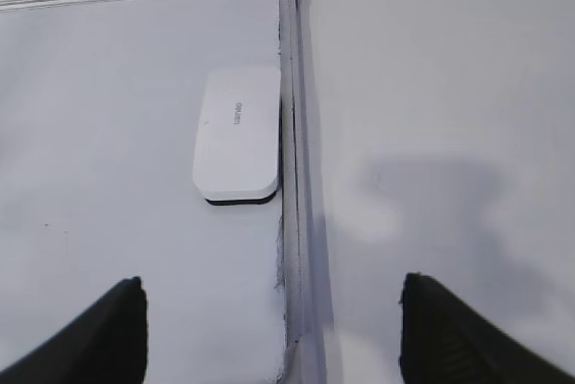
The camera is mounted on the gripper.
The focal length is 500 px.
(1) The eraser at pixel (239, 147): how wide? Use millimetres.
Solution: Somewhere near 64 millimetres.
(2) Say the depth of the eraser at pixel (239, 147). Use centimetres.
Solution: It's roughly 36.7 centimetres from the lens.
